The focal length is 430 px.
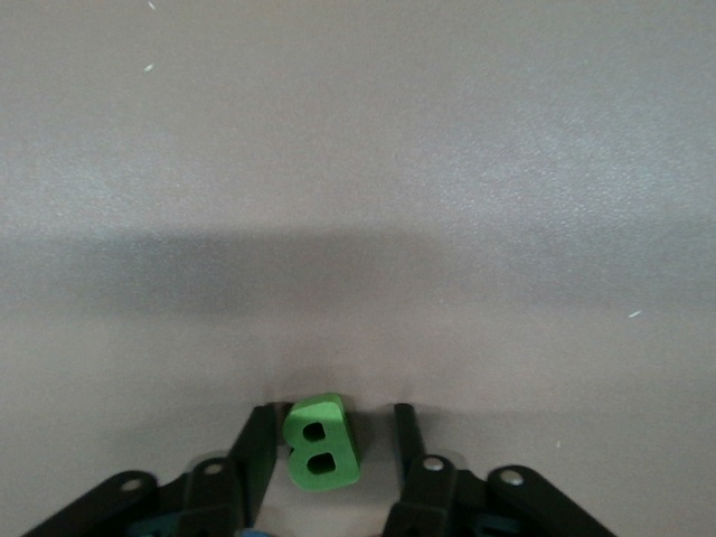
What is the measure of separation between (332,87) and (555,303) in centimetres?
10.6

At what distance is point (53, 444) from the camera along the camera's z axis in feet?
0.541

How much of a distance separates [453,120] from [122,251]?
0.126m

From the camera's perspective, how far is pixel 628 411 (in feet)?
0.493

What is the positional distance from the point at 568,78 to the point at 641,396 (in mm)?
111

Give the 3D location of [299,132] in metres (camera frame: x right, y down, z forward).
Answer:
(-0.021, -0.047, 0.148)

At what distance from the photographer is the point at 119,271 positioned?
157 millimetres

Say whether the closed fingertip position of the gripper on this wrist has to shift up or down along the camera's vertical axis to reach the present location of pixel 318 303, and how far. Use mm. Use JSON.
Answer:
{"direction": "up", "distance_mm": 48}

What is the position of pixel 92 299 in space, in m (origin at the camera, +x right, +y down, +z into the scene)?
(-0.099, 0.011, 0.158)

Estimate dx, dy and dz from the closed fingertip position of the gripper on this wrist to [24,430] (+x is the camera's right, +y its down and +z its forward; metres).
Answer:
(-0.119, 0.002, 0.001)

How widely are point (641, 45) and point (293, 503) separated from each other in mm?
200

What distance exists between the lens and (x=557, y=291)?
14.8 cm

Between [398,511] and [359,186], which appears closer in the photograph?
[398,511]

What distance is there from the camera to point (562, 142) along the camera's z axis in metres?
0.144

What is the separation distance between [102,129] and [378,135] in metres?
0.098

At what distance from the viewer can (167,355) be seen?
0.159 meters

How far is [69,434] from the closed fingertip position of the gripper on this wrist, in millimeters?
100

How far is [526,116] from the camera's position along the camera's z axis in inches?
5.66

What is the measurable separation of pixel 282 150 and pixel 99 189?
0.068 m

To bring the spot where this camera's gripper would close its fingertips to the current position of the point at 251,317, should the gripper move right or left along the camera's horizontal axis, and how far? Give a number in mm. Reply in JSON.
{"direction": "left", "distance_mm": 28}

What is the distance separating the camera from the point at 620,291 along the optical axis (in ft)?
0.482

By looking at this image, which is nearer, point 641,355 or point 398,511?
point 398,511

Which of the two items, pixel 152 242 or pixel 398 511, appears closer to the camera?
pixel 398 511

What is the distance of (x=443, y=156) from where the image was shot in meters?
0.146

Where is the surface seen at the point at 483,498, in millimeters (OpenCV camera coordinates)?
(31, 57, 108)
